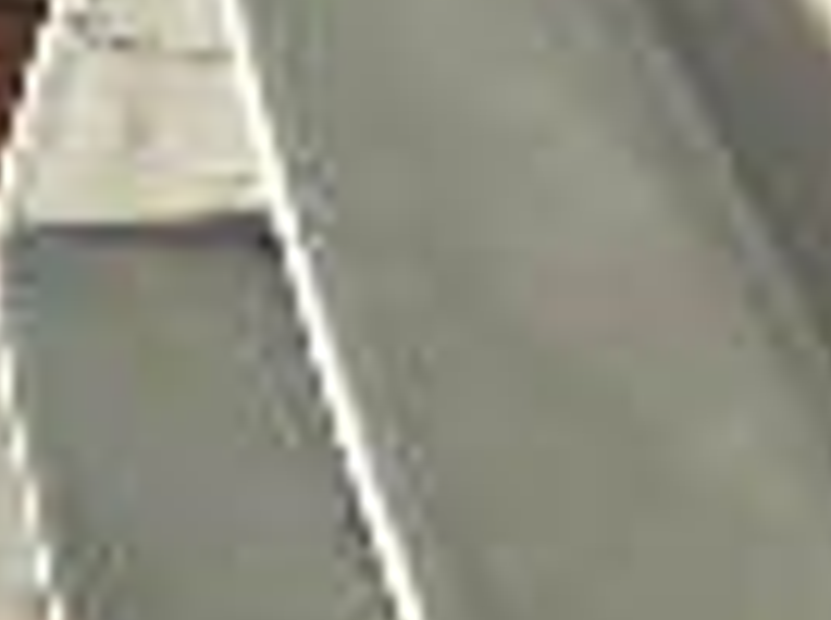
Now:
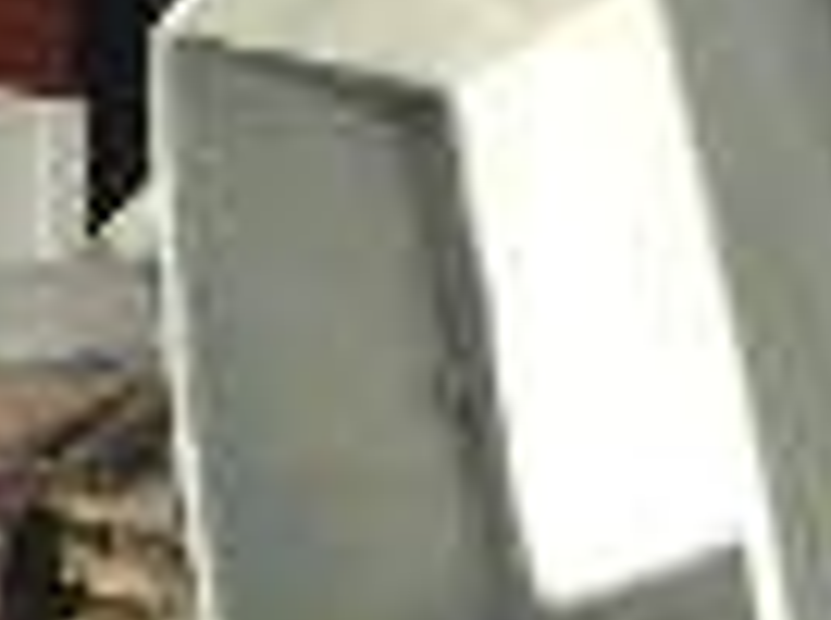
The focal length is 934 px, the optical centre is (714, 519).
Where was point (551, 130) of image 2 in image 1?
hidden
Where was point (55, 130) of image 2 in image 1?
hidden
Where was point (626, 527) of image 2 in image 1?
out of view
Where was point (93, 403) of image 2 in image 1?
hidden
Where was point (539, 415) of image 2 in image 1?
hidden
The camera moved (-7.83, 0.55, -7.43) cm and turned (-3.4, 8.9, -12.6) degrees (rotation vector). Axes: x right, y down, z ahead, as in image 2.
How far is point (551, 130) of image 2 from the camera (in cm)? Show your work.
Match in image 1: hidden, so can't triangulate
Estimated depth ≈ 42.1 cm
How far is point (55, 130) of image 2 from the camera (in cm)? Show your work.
Match in image 1: hidden, so can't triangulate
Estimated depth ≈ 229.0 cm
